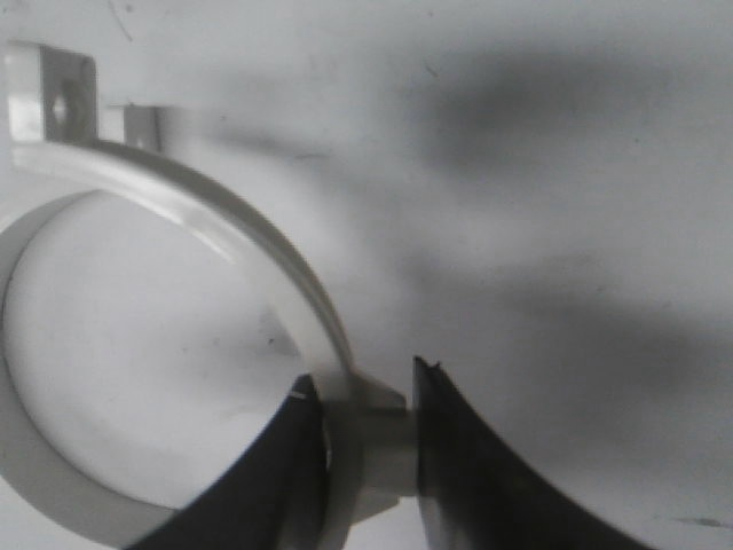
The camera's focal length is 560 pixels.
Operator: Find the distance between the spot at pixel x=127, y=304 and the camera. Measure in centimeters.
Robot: 17.6
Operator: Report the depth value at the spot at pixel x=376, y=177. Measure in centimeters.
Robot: 16.3
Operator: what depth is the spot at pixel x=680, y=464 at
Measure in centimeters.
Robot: 17.5
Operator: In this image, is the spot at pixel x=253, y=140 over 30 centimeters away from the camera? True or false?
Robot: False
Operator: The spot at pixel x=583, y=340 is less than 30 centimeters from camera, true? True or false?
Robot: True
